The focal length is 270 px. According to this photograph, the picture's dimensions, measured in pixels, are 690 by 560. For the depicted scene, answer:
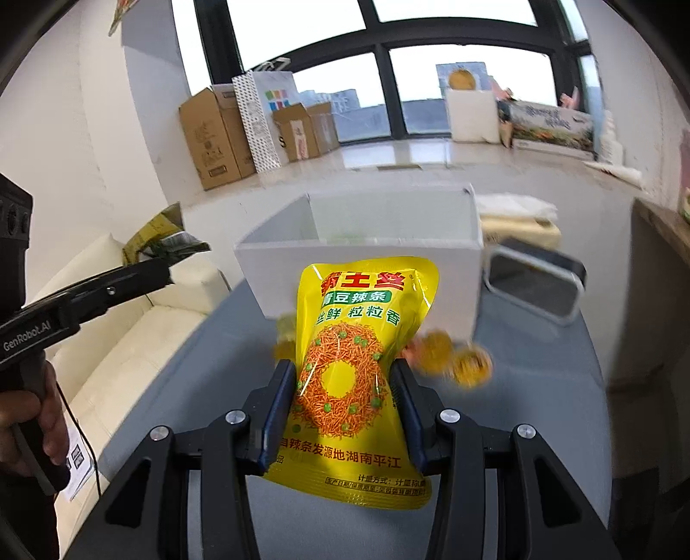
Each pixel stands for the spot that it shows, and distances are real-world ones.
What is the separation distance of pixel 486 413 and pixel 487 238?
0.235 m

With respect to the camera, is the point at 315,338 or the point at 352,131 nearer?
the point at 315,338

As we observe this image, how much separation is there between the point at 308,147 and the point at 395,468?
0.948m

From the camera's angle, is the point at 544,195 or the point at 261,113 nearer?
the point at 544,195

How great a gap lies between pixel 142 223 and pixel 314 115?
2.852ft

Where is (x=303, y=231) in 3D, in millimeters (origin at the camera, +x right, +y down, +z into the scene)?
(-64, -119, 457)

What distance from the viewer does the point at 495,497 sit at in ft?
0.441

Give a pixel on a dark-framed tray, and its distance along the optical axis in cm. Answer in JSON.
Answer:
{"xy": [535, 280], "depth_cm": 25.2}

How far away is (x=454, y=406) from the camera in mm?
213

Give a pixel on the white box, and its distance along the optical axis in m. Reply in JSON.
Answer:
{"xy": [381, 250], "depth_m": 0.234}

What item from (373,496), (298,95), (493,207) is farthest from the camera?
(298,95)

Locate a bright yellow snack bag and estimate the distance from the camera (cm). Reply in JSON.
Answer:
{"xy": [357, 366], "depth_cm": 9.6}

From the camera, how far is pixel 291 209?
41.9cm

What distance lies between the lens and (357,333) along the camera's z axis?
0.106 meters

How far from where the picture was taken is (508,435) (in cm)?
6.5

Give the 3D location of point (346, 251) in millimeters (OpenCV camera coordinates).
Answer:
(6, -44, 250)

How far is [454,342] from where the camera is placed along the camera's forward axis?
27.1 cm

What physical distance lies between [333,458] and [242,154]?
979 mm

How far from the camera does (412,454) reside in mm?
69

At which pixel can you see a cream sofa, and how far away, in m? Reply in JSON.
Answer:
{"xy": [129, 327], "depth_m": 0.969}

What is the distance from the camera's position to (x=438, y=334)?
0.811 ft
